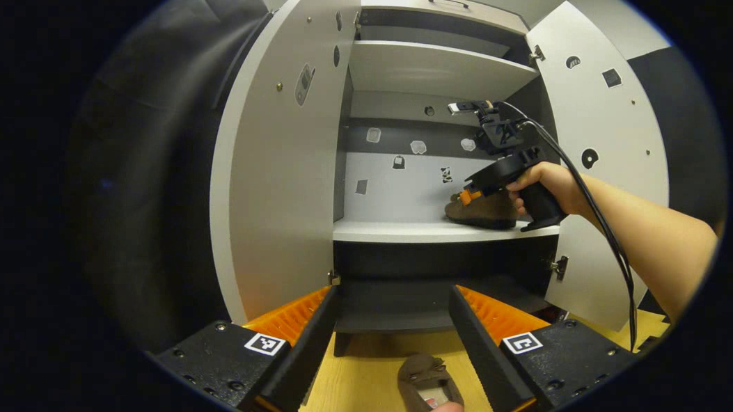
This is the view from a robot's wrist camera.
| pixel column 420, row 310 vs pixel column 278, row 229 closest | pixel column 278, row 229 |
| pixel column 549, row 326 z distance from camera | 60 mm |
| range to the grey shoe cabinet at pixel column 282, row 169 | 159 mm |
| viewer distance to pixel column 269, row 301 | 132 mm |
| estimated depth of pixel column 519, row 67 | 335 mm |
